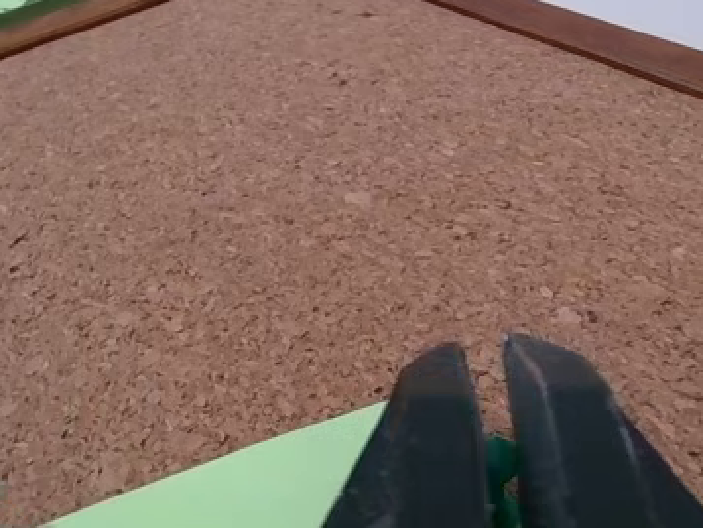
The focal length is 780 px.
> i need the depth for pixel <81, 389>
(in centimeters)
Roughly 13.0 cm.
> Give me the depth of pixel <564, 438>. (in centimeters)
Pixel <564, 438> sits about 7.2 cm away.
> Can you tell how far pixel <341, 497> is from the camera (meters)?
Around 0.073 m.
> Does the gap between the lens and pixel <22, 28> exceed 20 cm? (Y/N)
Y
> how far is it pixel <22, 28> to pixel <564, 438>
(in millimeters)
It comes to 244 mm.
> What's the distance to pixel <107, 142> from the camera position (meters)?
I'd estimate 0.196 m.
